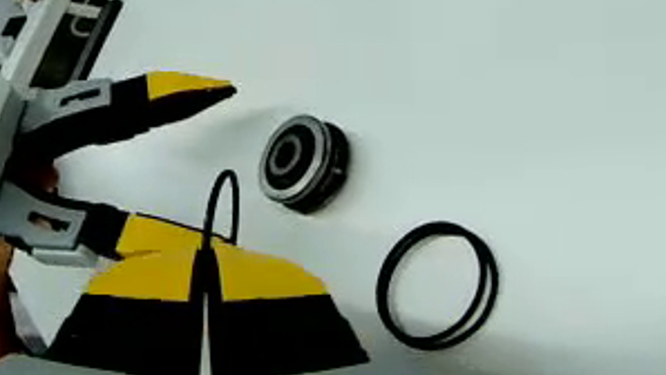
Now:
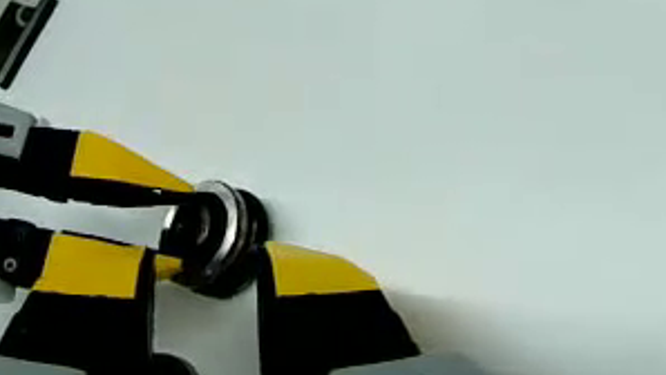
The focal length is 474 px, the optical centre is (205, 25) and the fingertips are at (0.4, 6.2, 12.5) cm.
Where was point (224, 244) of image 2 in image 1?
[311, 168]
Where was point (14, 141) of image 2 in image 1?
[102, 96]
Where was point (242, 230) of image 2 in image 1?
[326, 156]
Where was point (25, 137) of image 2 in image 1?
[109, 91]
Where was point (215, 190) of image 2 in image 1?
[304, 123]
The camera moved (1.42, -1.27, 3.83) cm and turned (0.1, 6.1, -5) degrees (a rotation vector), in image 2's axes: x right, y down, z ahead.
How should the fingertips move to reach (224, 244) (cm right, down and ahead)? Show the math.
Same point in image 1: (311, 168)
Lens distortion: too large to triangulate
Estimated depth ≈ 14.6 cm
Right of the camera ≈ 0.6 cm
Down from the camera ≈ 7.3 cm
Offset = (right, down, depth) − fingertips = (0.6, 7.3, 14.6) − (0.4, 6.2, 12.5) = (0.2, 1.1, 2.1) cm
Is that point where the fingertips would close? no
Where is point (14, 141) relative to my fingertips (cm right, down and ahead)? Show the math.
Same point in image 1: (102, 96)
Lens distortion: too large to triangulate
Estimated depth ≈ 17.3 cm
Right of the camera ≈ -7.6 cm
Down from the camera ≈ 4.6 cm
Offset = (right, down, depth) − fingertips = (-7.6, 4.6, 17.3) − (0.4, 6.2, 12.5) = (-8.0, -1.6, 4.8) cm
Is that point where the fingertips would close? no
